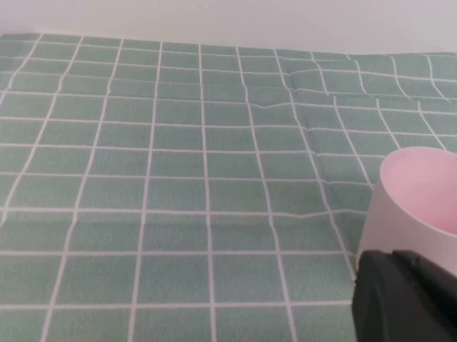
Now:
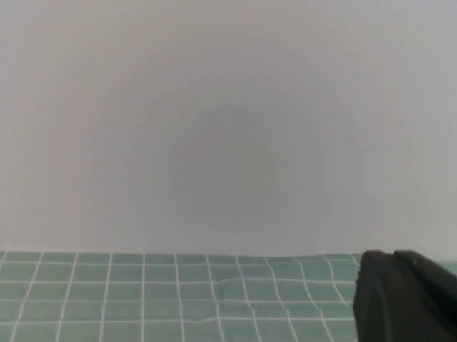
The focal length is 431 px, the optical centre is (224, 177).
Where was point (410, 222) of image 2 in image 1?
out of view
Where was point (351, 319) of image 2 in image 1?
[454, 114]
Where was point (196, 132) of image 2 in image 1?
out of view
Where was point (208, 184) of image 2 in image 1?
out of view
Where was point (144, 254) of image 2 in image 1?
[200, 45]
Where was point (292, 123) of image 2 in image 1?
out of view
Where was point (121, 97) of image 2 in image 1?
out of view
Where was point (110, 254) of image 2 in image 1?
[160, 43]
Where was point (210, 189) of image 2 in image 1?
out of view
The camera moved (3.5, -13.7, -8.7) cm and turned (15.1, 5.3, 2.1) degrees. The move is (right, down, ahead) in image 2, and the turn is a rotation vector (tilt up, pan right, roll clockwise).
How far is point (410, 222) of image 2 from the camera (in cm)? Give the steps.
Match in image 1: out of view, so can't triangulate
Depth ≈ 71.1 cm
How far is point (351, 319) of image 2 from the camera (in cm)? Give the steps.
Match in image 1: (454, 114)
Lens distortion: small
Corrected for the turn = (454, 114) rotated by (-15.1, -5.3, -2.1) degrees = (404, 221)
Disparity in y = 221 - 319 = -98 px
Pixels from centre = 221 - 177 = 44 px
Depth = (focal length · move down - pixels from centre · move ahead) / disparity = (431 · (-13.7) - 44 · (-8.7)) / (-98) = (-5904.7 - (-382.8)) / (-98) = -5521.9 / (-98) = 56.3 cm
